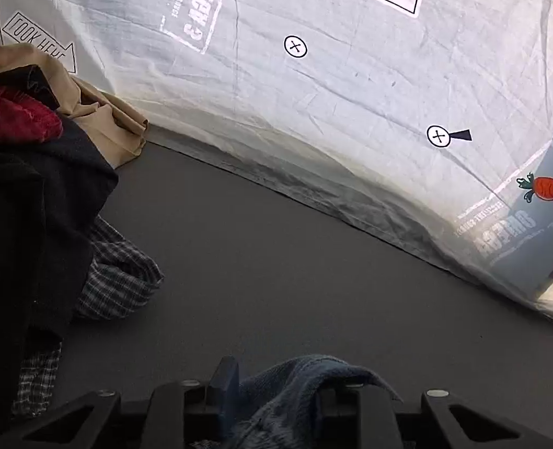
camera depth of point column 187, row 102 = 55 cm
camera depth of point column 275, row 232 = 47 cm
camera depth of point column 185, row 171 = 53 cm
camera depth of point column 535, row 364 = 38 cm
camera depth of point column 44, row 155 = 33 cm
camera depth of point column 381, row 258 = 47 cm
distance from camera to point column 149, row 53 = 52 cm
